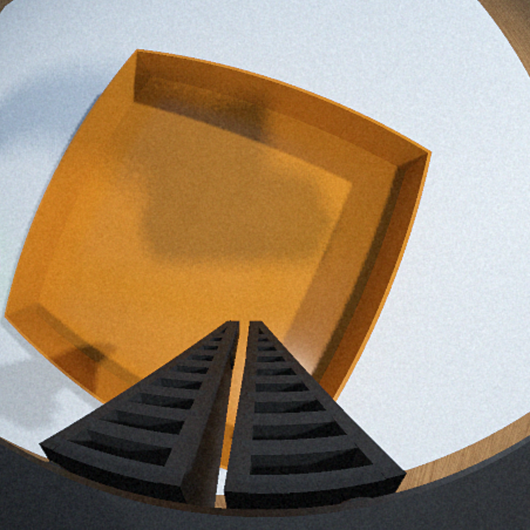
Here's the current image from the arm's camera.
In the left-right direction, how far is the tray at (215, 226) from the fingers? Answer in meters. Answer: 0.026 meters left.
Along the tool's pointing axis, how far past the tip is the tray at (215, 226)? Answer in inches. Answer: Approximately 3.4 inches.
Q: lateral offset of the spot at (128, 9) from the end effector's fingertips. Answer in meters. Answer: 0.159 meters left.
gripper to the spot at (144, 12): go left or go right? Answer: Left.
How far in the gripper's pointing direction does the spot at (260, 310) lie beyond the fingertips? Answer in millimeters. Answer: Approximately 71 millimeters.
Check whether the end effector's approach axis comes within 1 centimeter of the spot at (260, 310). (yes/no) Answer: No.
